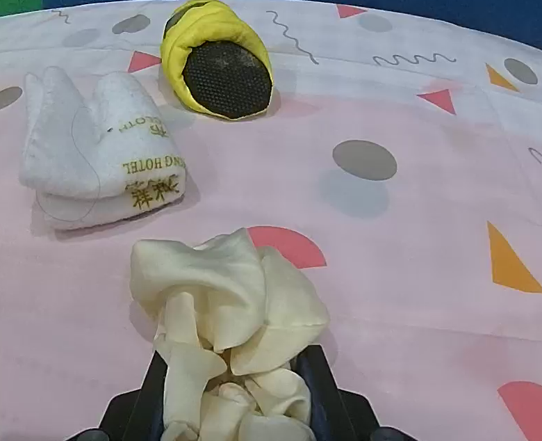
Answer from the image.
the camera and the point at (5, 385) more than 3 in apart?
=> Yes
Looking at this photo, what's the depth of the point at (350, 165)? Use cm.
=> Approx. 19.2 cm
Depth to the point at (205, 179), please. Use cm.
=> Approx. 18.0 cm
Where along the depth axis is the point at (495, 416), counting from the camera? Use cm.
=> Approx. 11.2 cm
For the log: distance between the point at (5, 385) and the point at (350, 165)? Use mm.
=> Approx. 164 mm
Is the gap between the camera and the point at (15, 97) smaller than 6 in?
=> No
